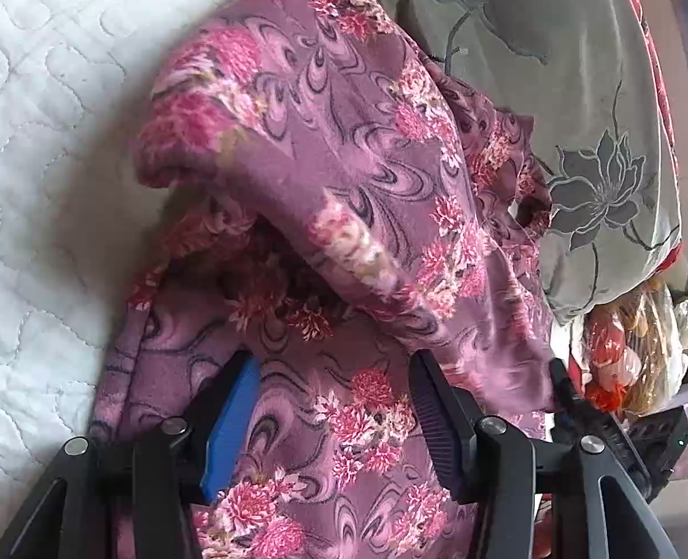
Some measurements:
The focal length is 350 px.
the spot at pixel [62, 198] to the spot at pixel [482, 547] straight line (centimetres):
13
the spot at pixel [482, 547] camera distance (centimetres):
4
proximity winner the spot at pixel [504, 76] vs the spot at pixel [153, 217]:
spot at pixel [153, 217]
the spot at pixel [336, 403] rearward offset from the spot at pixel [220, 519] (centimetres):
5
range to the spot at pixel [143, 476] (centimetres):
6
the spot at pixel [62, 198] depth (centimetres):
8
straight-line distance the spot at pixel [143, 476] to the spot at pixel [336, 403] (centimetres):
10
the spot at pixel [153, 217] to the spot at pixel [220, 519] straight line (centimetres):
11
